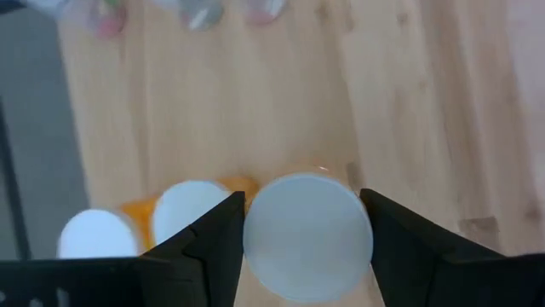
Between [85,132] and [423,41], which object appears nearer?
[85,132]

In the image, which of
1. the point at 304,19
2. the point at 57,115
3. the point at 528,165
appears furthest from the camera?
the point at 57,115

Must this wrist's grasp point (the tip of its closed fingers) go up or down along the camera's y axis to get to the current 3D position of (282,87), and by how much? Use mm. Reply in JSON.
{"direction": "up", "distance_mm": 66}

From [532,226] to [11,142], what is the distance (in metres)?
1.850

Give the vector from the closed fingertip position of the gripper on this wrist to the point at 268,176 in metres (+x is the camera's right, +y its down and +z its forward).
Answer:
(-0.015, -0.006, 0.079)

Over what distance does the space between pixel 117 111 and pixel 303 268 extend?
0.187 m

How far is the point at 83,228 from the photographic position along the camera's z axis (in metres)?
0.139

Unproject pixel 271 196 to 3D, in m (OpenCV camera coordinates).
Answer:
(-0.001, 0.013, 0.094)

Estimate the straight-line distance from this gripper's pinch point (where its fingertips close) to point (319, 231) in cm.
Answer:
1.9

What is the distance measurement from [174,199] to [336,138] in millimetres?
232

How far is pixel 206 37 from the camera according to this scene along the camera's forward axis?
7.59 inches

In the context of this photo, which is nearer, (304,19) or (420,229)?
(420,229)

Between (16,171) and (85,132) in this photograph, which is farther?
(16,171)

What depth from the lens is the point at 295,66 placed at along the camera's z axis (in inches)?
7.22

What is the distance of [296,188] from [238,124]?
108mm

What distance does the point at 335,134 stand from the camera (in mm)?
324

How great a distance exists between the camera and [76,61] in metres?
0.212

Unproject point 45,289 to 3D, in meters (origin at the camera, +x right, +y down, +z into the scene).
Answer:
(-0.031, 0.018, 0.036)

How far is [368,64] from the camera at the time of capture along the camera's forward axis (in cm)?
31.6

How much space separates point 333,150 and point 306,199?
24.0cm

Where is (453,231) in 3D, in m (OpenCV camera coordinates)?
(0.199, 0.083, 0.306)

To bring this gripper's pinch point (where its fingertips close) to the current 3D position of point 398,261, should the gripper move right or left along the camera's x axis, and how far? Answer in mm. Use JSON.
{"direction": "right", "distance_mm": 24}

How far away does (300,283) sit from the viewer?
0.306 feet

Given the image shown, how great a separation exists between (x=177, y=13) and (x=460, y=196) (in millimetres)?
329

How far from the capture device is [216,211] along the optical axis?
85 millimetres

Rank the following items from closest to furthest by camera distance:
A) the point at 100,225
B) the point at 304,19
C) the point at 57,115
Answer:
the point at 100,225, the point at 304,19, the point at 57,115

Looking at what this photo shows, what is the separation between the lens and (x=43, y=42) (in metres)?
1.264
